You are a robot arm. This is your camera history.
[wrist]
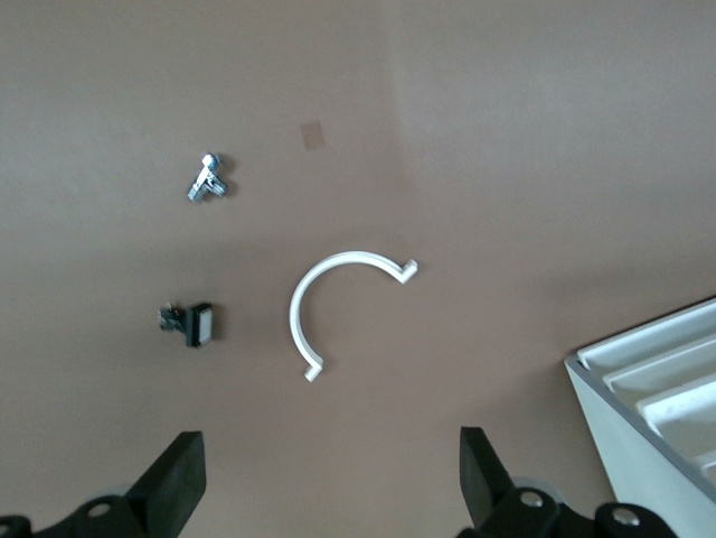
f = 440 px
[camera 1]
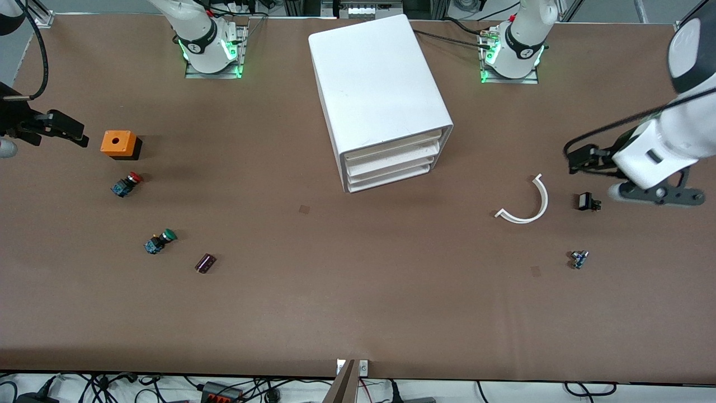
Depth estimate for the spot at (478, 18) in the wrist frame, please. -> around 0.469 m
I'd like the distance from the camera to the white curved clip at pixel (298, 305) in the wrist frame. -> around 0.533 m
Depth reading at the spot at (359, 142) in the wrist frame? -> around 0.499 m
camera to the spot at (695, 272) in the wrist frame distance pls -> around 0.527 m
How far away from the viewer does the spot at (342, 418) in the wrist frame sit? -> around 0.578 m
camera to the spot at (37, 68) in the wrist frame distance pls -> around 0.486 m
